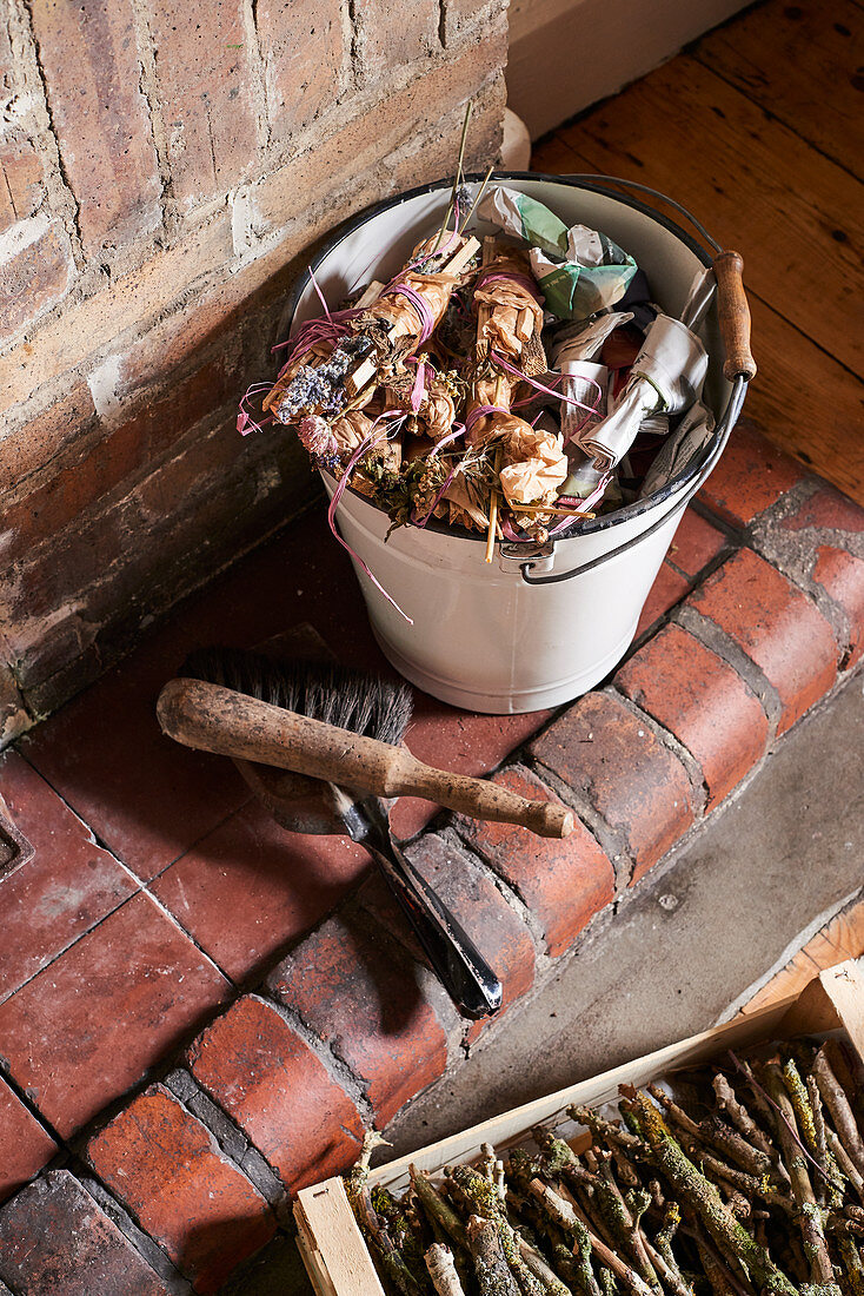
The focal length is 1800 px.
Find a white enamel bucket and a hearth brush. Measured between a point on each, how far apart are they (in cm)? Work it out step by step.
White enamel bucket: pixel (525, 588), depth ~ 105.9 cm
Hearth brush: pixel (350, 806), depth ~ 111.5 cm
Gap in the image plane ~ 16.9 cm
Depth gap = 111.5 - 105.9 = 5.6 cm
Total distance = sqrt(gap in the image plane**2 + depth gap**2) = sqrt(16.9**2 + 5.6**2) = 17.8 cm
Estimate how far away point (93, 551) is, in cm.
116.1
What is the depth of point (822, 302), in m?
1.43
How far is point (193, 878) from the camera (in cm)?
115.4
